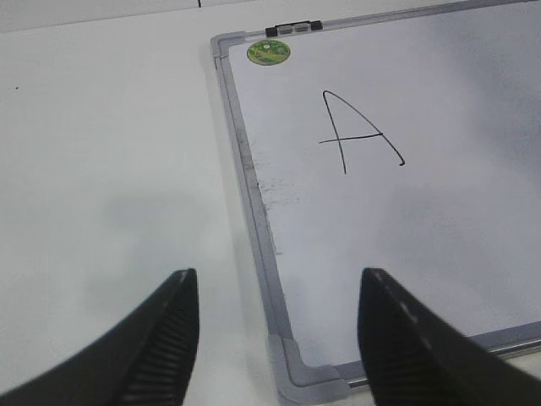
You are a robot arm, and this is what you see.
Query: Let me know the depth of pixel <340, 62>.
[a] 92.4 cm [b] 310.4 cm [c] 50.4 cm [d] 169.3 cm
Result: [c] 50.4 cm
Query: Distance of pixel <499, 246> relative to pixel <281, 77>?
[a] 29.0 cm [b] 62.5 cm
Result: [a] 29.0 cm
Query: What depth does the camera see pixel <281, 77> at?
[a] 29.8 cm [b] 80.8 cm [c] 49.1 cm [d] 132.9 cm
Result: [c] 49.1 cm
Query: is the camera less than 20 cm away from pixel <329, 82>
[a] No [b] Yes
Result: [a] No
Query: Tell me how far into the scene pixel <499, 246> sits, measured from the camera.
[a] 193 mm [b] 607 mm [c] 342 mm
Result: [c] 342 mm
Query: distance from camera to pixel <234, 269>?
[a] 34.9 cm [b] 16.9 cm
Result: [a] 34.9 cm
